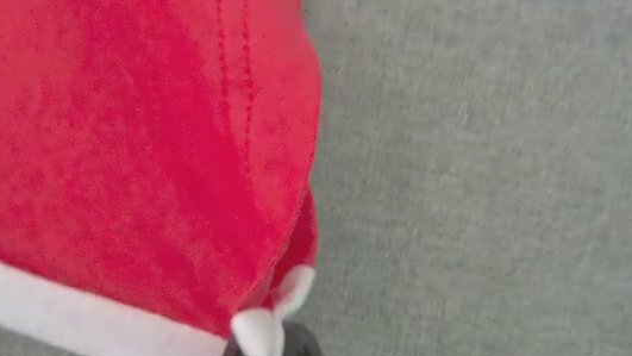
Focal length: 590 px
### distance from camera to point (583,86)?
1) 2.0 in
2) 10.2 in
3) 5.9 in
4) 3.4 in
3

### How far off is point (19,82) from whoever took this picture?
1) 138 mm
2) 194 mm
1

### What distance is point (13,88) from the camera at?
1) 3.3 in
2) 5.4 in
2

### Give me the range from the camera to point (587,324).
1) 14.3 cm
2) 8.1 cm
1

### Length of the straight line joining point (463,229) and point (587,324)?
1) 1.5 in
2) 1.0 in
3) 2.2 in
1

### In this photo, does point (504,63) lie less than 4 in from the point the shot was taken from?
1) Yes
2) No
2

